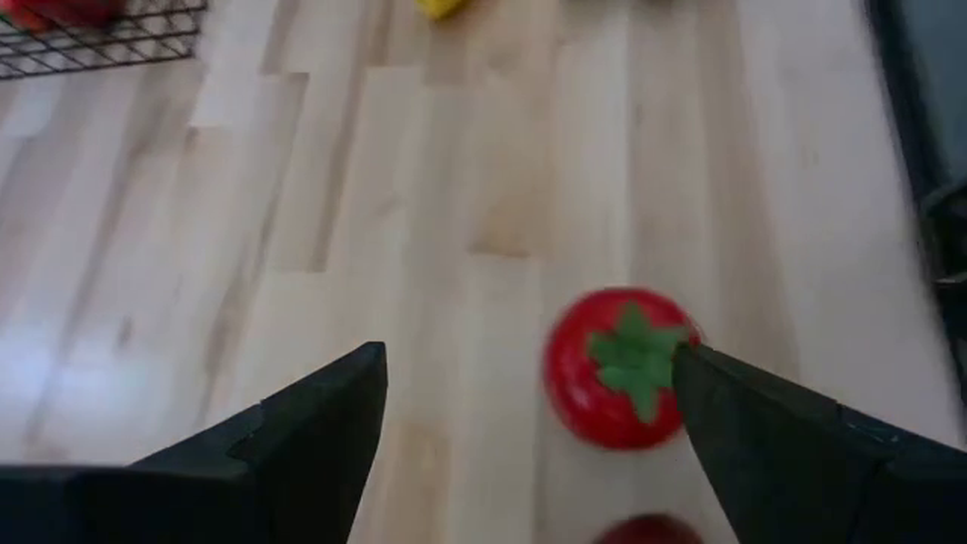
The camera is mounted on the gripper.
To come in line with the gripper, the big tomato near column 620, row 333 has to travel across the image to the left.
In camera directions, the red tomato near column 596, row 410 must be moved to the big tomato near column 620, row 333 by 10 mm to the right, 30 mm up and 1 mm forward.
